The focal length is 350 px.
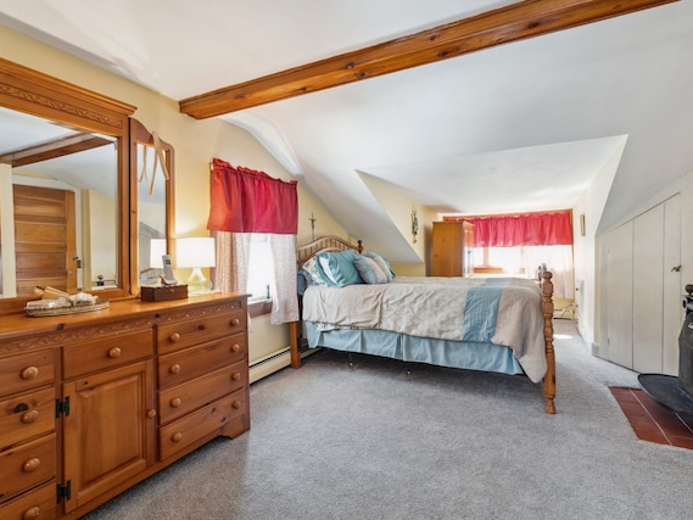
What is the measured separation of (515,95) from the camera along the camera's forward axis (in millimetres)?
2295

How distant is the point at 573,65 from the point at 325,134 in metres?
1.77

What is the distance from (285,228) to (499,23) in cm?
224

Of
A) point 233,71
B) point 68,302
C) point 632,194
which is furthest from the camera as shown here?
point 632,194

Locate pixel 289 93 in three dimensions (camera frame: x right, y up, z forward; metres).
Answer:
(-0.35, 1.02, 2.16)

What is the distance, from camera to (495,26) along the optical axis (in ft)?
5.24

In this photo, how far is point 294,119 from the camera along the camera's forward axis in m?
2.88

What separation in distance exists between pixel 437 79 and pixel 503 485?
2.30 m

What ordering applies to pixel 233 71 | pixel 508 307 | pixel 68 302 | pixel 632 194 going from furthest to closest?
pixel 632 194
pixel 508 307
pixel 233 71
pixel 68 302

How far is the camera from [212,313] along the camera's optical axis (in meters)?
2.01

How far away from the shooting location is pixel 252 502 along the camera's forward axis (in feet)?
5.27

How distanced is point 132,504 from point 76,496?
0.89 feet

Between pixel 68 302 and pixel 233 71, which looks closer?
pixel 68 302

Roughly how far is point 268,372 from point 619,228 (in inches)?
145

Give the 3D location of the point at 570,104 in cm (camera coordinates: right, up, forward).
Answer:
(146, 102, 230)

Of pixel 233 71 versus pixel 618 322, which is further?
pixel 618 322

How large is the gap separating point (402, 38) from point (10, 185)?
1965mm

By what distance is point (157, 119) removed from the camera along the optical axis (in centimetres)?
228

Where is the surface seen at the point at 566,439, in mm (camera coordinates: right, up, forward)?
(1313, -1066, 2100)

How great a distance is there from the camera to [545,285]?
2488 millimetres

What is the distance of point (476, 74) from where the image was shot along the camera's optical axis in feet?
7.10

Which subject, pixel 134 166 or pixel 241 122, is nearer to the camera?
pixel 134 166

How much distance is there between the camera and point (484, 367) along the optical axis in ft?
8.85
